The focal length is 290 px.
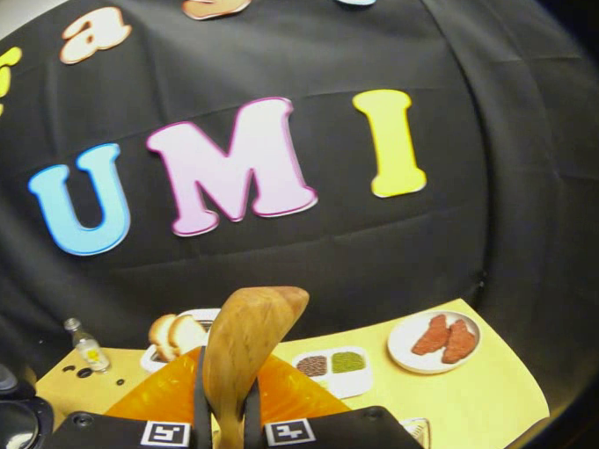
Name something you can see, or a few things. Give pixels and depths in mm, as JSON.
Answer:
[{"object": "small bottle", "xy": [87, 350], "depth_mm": 453}, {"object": "spoon handle", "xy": [244, 332], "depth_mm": 83}, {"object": "divided dish", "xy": [332, 367], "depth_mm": 499}, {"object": "holder", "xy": [153, 363], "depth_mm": 363}]

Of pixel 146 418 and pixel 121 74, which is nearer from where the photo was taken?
pixel 146 418

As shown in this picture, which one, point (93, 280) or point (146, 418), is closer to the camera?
point (146, 418)

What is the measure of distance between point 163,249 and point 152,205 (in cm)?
12.8

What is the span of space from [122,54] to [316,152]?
1.908 feet

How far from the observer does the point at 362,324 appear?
2.539 ft

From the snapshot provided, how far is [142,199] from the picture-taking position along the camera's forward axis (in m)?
0.584

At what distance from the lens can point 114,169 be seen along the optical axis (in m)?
0.552

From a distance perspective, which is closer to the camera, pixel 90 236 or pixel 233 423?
pixel 233 423

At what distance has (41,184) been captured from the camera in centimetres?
50.9

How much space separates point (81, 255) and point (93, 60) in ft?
2.025

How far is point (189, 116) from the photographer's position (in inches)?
22.25

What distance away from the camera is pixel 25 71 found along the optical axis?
16.19 inches

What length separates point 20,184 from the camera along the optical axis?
0.503 meters

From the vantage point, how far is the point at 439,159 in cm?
75.1

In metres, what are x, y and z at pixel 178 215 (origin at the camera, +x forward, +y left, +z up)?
(0.609, 0.277, 0.023)

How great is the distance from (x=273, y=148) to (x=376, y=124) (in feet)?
0.966

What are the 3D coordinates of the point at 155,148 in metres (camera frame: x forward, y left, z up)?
(0.559, 0.320, 0.199)
